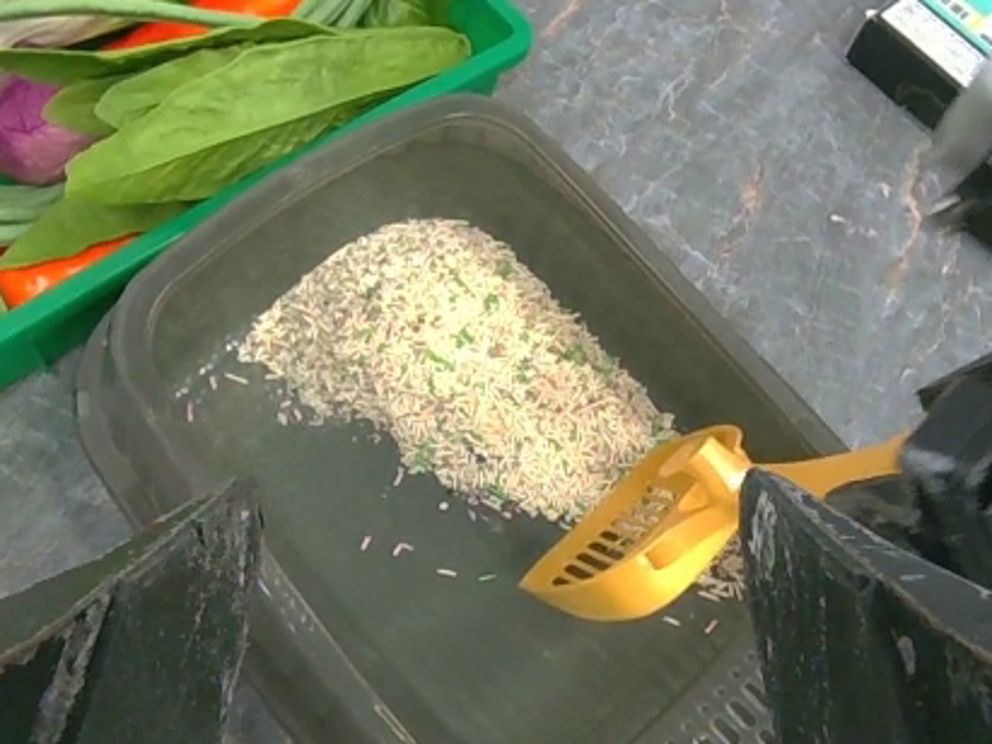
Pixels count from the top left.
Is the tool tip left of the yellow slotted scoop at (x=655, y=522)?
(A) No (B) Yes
B

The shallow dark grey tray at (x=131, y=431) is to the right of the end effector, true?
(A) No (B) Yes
A

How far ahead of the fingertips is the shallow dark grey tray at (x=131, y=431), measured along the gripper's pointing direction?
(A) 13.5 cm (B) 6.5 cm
A

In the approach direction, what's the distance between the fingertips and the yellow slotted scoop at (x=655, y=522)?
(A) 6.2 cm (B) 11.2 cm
B

